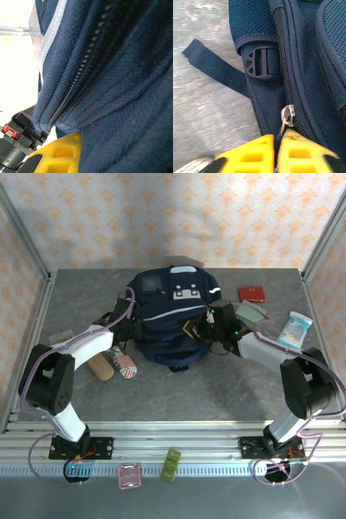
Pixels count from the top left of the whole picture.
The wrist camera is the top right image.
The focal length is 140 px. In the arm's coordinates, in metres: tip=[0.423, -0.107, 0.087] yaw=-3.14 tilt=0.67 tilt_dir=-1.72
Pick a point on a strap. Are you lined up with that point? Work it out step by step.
Strap: at (217, 68)
Going straight down, the gripper lands at: (271, 130)
Gap right in the image ≈ -0.067 m
Gap up in the image ≈ 0.074 m
Image right, in the arm's axes = (cos(yaw), sin(yaw)) = (cos(-3.14), sin(-3.14)) = (-1.000, -0.002)
Image up, in the arm's axes = (-sin(yaw), cos(yaw)) = (0.002, -1.000)
Move = gap right × image right + gap up × image up = -0.067 × (-1.000, -0.002) + 0.074 × (0.002, -1.000) = (0.067, -0.074) m
Target = tip + move = (0.423, -0.107) + (0.067, -0.074) = (0.490, -0.181) m
Length of the move = √(0.067² + (-0.074)²) = 0.100 m
Lined up (within 0.02 m)? 0.100 ≥ 0.02, so no
